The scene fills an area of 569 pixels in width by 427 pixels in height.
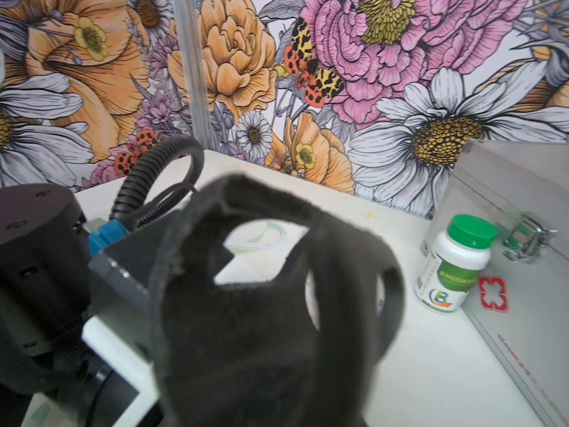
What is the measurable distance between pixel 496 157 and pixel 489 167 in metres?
0.01

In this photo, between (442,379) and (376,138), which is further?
(376,138)

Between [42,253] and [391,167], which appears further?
[391,167]

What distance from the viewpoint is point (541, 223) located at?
20.5cm

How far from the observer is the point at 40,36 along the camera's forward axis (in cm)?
42.7

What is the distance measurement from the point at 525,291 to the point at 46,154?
29.68 inches

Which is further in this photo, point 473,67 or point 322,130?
point 322,130

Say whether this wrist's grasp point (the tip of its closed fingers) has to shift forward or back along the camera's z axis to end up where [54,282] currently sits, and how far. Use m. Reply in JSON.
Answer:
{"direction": "forward", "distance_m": 0.018}

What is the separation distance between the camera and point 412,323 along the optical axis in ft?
0.86

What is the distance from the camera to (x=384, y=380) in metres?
0.21

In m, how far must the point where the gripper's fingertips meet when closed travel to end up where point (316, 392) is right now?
0.05

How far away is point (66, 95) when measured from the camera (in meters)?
0.47

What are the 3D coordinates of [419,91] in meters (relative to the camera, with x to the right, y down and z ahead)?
(0.230, -0.193, 0.417)

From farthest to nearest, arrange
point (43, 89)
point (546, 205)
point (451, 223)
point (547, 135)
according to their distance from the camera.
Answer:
1. point (43, 89)
2. point (547, 135)
3. point (451, 223)
4. point (546, 205)

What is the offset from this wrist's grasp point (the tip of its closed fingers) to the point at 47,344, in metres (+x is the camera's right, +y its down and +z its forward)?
(-0.120, 0.007, 0.025)

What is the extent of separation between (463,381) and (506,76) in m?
0.39

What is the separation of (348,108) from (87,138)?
555mm

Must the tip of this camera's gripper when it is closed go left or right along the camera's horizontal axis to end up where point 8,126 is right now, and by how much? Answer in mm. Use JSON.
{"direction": "left", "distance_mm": 483}

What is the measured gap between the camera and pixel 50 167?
18.94 inches

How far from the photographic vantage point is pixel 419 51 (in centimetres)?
39.7

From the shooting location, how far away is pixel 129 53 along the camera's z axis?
542mm

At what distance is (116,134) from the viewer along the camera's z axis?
560mm

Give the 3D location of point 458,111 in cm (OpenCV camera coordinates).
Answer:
(28.5, -15.4, 39.7)

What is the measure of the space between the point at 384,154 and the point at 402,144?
0.04 meters

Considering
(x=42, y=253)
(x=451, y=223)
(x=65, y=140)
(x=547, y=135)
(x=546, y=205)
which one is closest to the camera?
(x=42, y=253)

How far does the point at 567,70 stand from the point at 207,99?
71.2cm

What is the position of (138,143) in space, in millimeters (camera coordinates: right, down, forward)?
(-367, -162, 608)
